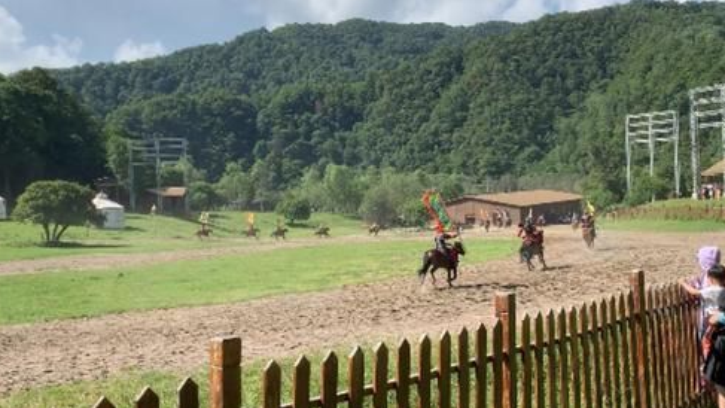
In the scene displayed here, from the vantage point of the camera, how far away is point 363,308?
18.3m

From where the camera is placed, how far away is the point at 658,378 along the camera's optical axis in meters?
6.96

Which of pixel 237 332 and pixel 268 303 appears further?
pixel 268 303

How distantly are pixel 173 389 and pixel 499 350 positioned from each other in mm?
5792

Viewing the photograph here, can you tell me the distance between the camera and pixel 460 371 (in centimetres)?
469

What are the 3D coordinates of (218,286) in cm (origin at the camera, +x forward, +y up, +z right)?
(2585, -252, -440)

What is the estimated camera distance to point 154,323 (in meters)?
17.4

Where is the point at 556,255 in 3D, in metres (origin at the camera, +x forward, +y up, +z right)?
(33.31, -2.05, 7.73)

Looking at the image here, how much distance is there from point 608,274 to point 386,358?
2050 cm

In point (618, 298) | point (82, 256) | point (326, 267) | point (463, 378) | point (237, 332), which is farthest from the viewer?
point (82, 256)

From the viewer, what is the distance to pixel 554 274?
24.7 m

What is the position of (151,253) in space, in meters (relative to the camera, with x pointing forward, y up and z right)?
(46.46, -2.73, -11.56)

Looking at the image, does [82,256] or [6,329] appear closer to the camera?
[6,329]

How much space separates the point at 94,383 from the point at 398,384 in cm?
746

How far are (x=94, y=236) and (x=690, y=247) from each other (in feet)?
147

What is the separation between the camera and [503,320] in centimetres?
514

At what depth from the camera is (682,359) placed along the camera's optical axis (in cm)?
752

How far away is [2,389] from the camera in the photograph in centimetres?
1086

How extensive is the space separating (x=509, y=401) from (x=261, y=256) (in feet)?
119

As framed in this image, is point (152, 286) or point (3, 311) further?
point (152, 286)

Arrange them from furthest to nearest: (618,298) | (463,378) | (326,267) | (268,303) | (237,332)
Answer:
1. (326,267)
2. (268,303)
3. (237,332)
4. (618,298)
5. (463,378)

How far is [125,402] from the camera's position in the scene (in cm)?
910

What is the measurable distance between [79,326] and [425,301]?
7.52 m
